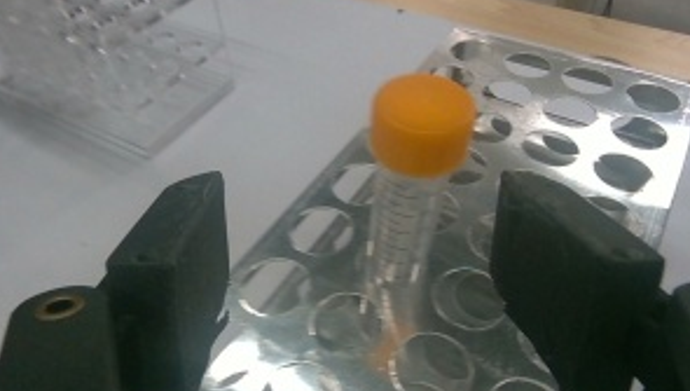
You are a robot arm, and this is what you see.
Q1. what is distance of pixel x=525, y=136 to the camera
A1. It's roughly 0.181 m from the lens.

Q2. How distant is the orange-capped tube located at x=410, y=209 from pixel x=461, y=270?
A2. About 0.036 m.

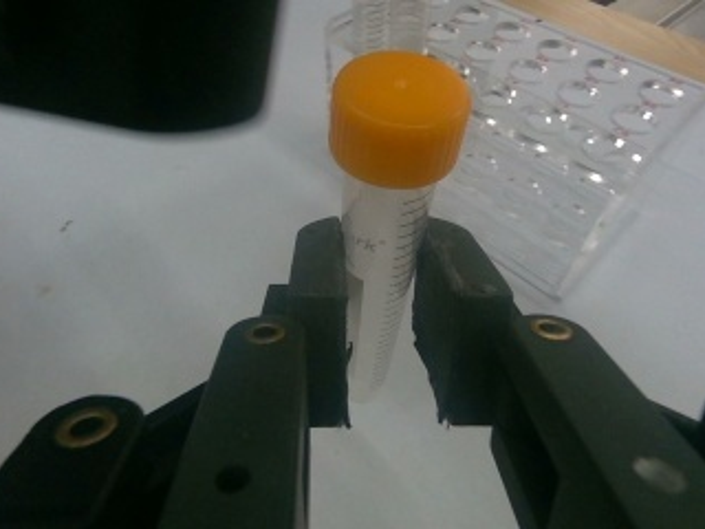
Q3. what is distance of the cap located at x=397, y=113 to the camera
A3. It's roughly 0.061 m from the lens.

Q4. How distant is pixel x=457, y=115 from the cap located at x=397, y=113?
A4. About 0.009 m.

